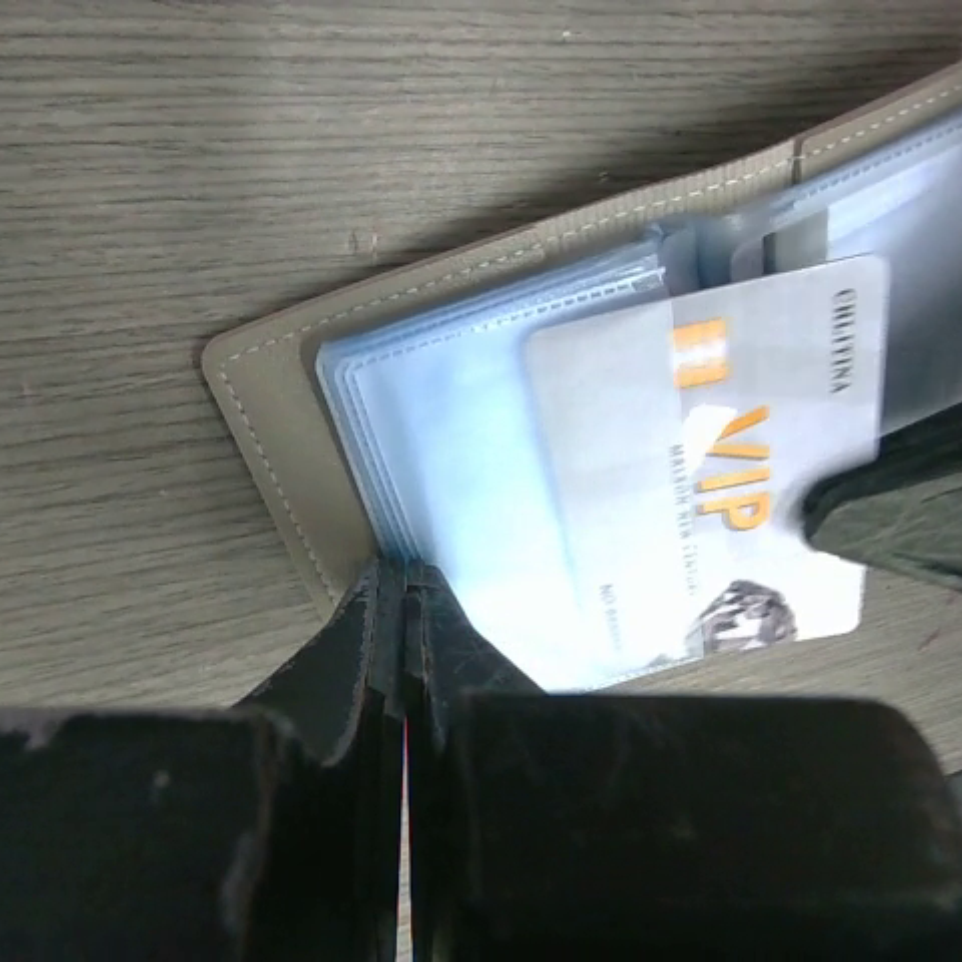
Q1. camera to the thin whitish credit card distance pls
Roughly is fine. Say it as you would aloud.
A1. Thirteen centimetres.

Q2. What does the thin whitish credit card measure across? Roughly is fine. Say it as you would aloud.
A2. Six centimetres.

